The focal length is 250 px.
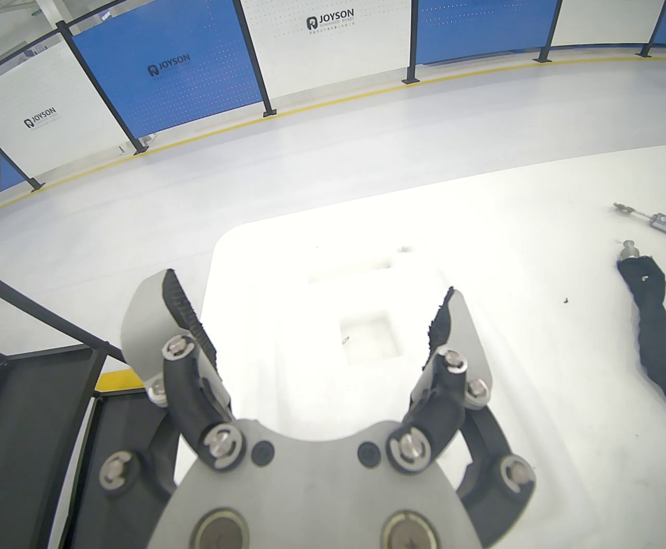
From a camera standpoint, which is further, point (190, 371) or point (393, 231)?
point (393, 231)

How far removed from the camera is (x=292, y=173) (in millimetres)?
1679

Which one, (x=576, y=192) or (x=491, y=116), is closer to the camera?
(x=576, y=192)

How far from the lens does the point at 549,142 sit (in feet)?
4.709

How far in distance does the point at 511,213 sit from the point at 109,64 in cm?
315.3

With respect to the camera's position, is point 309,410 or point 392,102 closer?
point 309,410

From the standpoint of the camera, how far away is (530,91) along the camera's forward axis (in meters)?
1.865

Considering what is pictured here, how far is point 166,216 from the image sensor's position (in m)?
1.617

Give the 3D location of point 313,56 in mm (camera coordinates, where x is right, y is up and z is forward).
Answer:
(-43, 1975, 2122)

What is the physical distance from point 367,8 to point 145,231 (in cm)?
247.0

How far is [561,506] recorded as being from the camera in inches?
5.90

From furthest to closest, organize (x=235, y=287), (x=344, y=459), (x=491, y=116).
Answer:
(x=491, y=116) > (x=235, y=287) > (x=344, y=459)

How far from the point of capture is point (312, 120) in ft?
7.004

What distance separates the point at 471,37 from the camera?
83.12 inches

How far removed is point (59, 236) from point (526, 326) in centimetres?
263.5

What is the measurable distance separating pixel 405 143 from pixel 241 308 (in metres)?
1.823

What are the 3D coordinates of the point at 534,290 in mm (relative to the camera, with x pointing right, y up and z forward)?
(230, -13, 255)

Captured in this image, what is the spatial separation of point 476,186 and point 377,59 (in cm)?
262.8

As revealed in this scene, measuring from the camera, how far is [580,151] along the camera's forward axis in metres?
1.343

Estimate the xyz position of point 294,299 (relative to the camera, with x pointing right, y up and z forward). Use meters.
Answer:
(-0.025, -0.021, 0.258)

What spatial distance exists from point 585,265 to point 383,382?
279mm

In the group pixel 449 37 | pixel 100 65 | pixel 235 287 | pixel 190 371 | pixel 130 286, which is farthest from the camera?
pixel 449 37

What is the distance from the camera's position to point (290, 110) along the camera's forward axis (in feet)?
7.686
